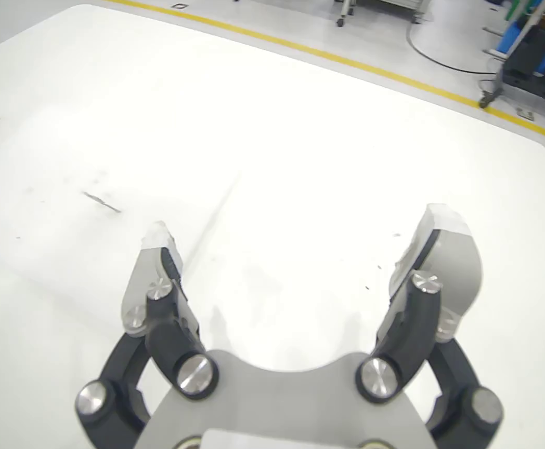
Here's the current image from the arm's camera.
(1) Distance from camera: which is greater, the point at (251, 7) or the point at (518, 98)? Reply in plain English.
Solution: Farther: the point at (251, 7)
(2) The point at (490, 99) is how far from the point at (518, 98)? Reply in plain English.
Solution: Somewhere around 0.49 m.
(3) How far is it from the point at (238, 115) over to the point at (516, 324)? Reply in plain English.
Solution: Close to 0.40 m.
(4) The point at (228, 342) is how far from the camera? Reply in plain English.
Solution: Close to 0.21 m.
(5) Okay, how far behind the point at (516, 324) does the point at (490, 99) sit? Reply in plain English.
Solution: My estimate is 1.36 m.
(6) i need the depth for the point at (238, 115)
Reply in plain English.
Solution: Maybe 0.35 m.
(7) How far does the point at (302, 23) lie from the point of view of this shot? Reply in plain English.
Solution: I'd say 2.17 m.
